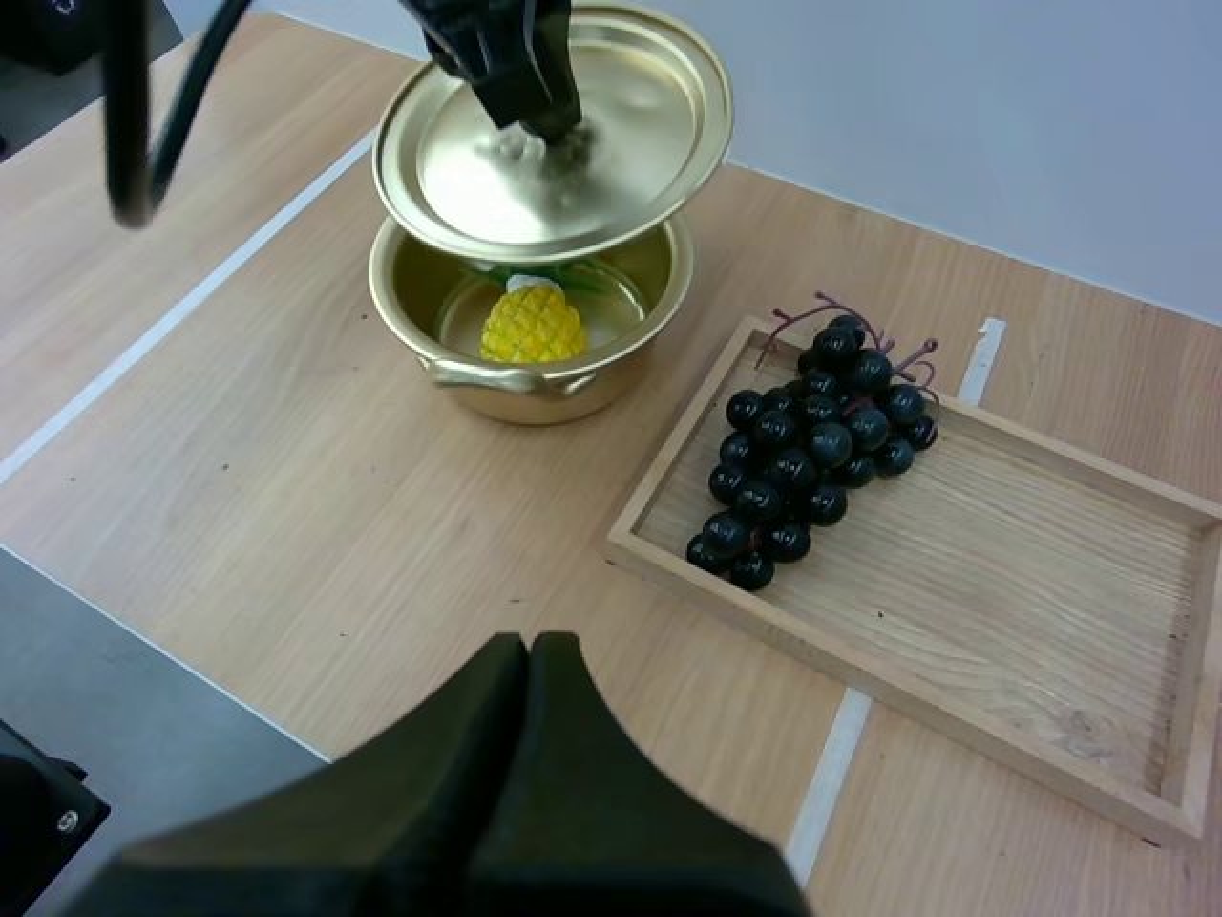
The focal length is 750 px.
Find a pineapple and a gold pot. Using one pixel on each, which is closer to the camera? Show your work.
Pineapple: at (531, 325), depth ≈ 37.8 cm
Gold pot: at (434, 300), depth ≈ 42.7 cm
Depths: 37.8 < 42.7
Answer: pineapple
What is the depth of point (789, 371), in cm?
41.8
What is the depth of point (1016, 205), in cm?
44.9
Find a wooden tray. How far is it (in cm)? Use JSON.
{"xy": [1020, 591], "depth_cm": 35.1}
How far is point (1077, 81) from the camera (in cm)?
38.1
